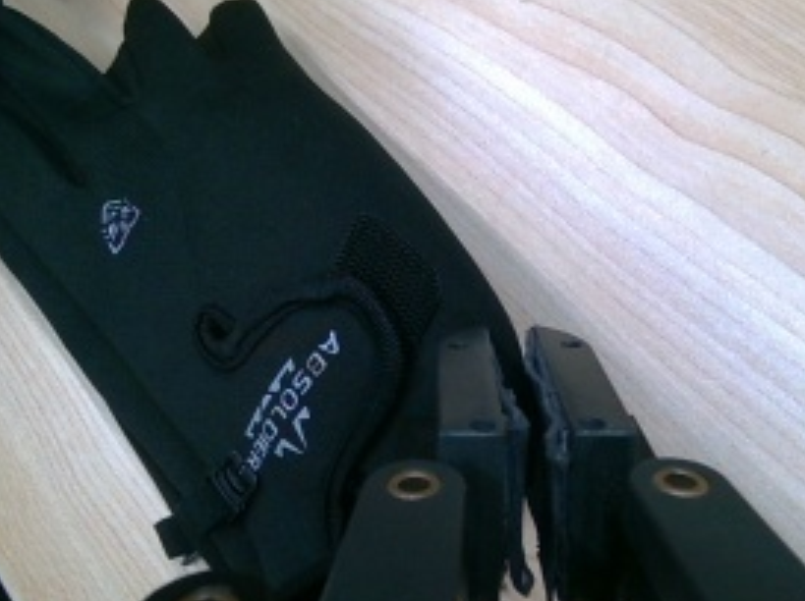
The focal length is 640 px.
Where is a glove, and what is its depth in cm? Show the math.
Location: (243, 266)
Endpoints: (65, 342), (381, 153)
Apparent size = √((381 - 65)² + (342 - 153)²) = 368 px
Actual size ≈ 10.3 cm
Depth = focal length · actual size / apparent size = 640 · 10.3 / 368 = 17.9 cm
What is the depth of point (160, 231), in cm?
17.3
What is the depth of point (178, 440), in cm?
16.4
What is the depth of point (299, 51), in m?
0.22
